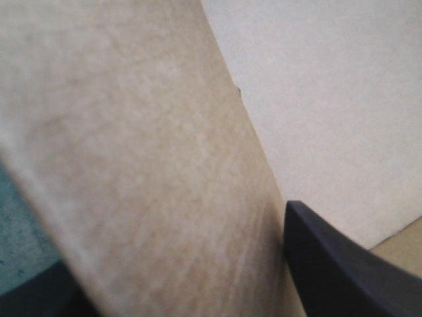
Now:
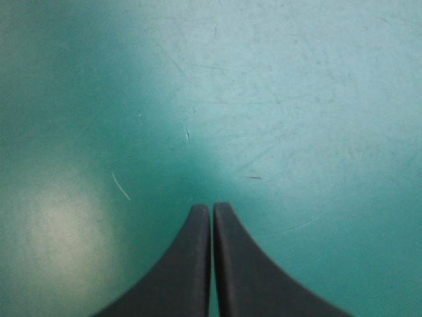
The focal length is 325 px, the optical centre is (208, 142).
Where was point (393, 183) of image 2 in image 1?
out of view
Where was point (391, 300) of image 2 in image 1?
out of view
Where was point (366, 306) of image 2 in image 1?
out of view
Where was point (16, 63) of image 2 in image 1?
out of view
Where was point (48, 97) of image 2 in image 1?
out of view
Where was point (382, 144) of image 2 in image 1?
out of view
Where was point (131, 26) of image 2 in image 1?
out of view
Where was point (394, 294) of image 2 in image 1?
out of view
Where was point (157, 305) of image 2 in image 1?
on the gripper
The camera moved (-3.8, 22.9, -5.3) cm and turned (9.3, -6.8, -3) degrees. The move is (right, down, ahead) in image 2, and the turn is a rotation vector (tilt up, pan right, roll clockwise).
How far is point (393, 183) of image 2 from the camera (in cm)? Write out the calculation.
Same point in image 1: out of view, so can't triangulate
Depth ≈ 21.4 cm
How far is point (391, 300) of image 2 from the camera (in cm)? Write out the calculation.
Same point in image 1: out of view, so can't triangulate
Depth ≈ 21.2 cm
